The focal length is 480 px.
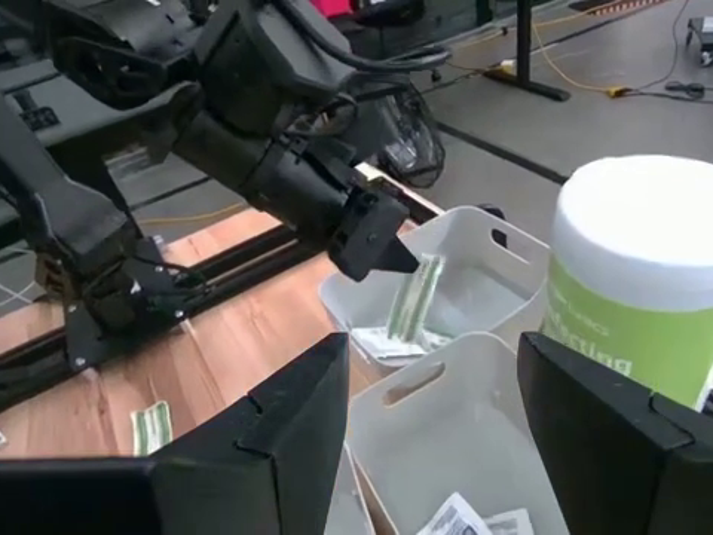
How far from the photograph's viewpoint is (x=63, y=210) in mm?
461

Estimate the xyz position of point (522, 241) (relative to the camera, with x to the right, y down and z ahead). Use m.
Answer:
(0.163, -0.025, 0.461)

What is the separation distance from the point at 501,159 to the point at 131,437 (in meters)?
2.269

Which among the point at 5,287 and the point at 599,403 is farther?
the point at 5,287

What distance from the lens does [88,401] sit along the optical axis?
20.11 inches

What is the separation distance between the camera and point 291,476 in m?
0.066

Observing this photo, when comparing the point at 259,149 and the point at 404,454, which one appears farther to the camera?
the point at 404,454

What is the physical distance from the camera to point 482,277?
1.730 ft

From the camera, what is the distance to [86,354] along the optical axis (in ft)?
1.743

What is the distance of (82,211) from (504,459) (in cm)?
43.8

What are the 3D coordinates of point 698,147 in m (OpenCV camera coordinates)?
(1.639, -0.573, 2.157)

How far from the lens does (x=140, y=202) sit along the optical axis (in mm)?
2764

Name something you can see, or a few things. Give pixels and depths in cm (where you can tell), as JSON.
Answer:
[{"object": "strip", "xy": [421, 299]}, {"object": "canister", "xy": [661, 283], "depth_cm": 21.6}]

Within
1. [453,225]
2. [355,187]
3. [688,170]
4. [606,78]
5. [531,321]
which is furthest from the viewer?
[606,78]

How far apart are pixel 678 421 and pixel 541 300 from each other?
1.251 feet

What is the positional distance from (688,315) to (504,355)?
0.154 metres

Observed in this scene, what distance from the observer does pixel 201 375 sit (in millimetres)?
507

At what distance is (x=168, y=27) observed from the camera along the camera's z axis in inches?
11.60
